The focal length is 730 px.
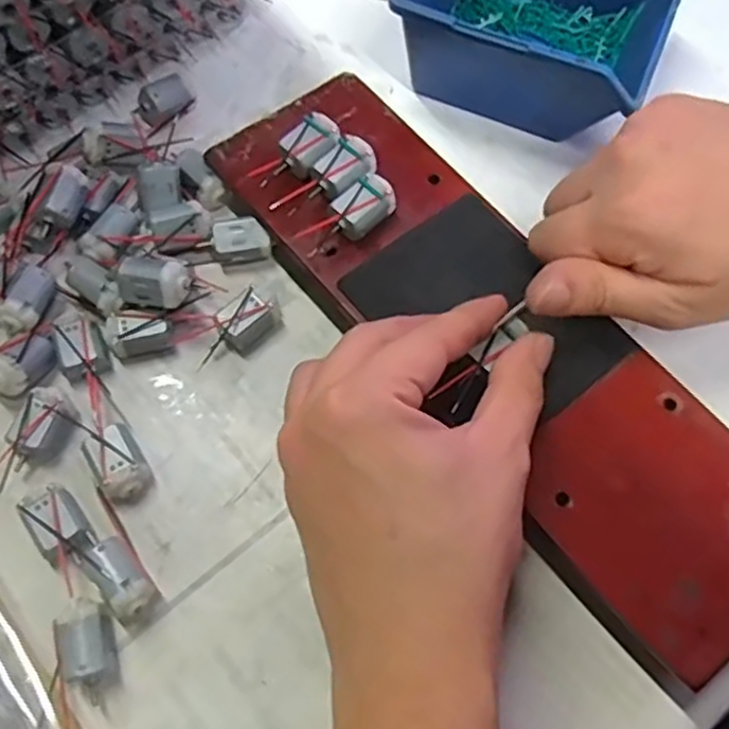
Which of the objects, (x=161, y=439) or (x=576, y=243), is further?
(x=161, y=439)

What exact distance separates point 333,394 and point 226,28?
26.3 centimetres

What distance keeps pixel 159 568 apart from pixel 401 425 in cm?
12.7

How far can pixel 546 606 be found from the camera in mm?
284

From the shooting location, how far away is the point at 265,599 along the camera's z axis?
0.281 metres

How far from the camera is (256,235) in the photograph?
32.9cm

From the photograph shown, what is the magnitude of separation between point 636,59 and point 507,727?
30.7cm

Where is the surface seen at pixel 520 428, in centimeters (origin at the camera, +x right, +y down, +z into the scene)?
(5.3, 2.2, 24.8)

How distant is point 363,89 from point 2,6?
158 millimetres

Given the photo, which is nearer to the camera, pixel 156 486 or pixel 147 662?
pixel 147 662

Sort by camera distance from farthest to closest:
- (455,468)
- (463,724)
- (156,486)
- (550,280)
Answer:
(156,486), (550,280), (455,468), (463,724)

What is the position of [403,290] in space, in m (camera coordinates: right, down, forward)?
(0.017, -0.032, 0.313)

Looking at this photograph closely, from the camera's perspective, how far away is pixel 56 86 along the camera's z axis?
0.349m

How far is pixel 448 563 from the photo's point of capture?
0.687 ft

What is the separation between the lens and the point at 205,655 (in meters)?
0.271

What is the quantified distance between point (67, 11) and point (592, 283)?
0.832ft

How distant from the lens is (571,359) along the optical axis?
11.47 inches

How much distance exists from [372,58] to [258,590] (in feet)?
0.913

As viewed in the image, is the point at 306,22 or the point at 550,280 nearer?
the point at 550,280

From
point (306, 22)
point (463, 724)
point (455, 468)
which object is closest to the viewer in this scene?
point (463, 724)

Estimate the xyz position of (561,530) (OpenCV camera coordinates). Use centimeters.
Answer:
(7.3, 6.1, 27.0)

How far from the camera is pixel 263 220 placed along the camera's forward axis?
0.325m

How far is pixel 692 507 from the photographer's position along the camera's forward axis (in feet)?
0.892
